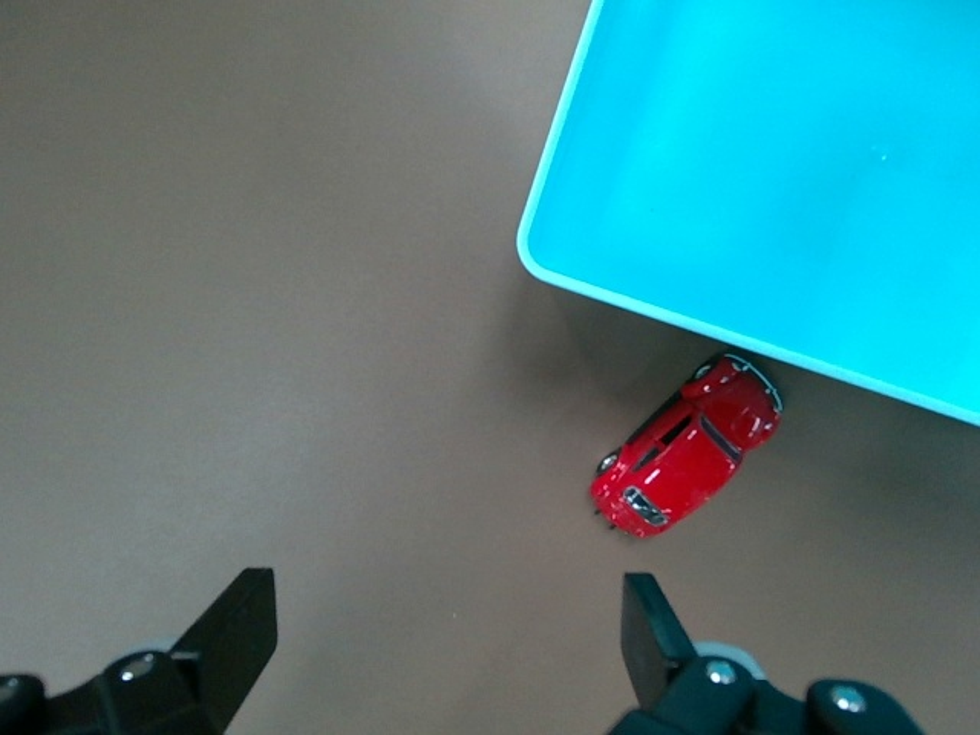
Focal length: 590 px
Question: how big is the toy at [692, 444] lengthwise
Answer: roughly 110 mm

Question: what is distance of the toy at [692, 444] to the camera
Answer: roughly 288 mm

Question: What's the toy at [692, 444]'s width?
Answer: roughly 50 mm

